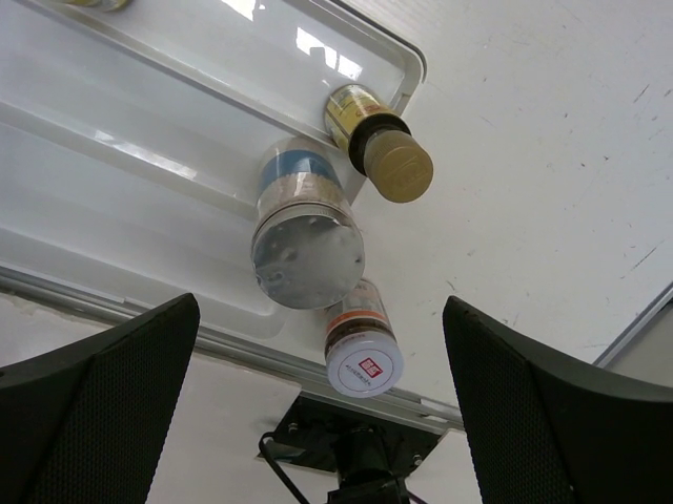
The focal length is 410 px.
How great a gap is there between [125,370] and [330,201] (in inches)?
5.35

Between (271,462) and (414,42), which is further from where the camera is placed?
(271,462)

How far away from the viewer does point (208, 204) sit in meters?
0.338

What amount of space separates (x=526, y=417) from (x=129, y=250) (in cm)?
34.5

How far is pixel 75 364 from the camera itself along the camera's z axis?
0.083 meters

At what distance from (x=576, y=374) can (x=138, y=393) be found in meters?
0.102

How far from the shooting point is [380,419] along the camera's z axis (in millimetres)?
487

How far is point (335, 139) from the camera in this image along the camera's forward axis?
270 millimetres

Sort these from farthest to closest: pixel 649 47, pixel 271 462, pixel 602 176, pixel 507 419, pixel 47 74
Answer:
pixel 271 462, pixel 602 176, pixel 649 47, pixel 47 74, pixel 507 419

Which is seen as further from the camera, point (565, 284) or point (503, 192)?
point (565, 284)

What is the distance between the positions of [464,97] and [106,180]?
0.950ft

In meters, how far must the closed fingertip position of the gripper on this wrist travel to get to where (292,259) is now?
0.057

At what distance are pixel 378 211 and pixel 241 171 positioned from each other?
0.122m

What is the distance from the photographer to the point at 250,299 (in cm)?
39.0

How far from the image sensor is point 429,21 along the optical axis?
0.298 m

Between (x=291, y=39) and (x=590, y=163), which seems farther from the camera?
(x=590, y=163)

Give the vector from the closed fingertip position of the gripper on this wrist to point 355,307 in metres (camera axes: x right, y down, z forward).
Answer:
(0.022, 0.025, 0.199)

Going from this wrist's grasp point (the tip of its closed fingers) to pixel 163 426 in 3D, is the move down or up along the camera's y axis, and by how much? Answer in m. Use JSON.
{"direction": "down", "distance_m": 0.033}

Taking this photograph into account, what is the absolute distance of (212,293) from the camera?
381 mm

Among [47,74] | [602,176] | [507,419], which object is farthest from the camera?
[602,176]

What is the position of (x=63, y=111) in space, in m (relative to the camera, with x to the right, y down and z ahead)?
(-0.196, -0.105, 0.292)

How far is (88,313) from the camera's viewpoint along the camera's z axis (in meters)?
0.384

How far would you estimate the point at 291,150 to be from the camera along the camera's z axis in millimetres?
288

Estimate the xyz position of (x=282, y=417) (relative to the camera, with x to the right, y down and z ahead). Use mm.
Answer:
(-63, 183, 473)

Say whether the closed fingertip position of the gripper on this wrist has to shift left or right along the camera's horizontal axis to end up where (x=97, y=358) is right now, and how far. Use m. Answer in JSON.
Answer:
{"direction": "left", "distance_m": 0.045}

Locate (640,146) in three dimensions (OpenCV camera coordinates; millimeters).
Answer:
(272, -100, 364)

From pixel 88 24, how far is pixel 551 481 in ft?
1.116
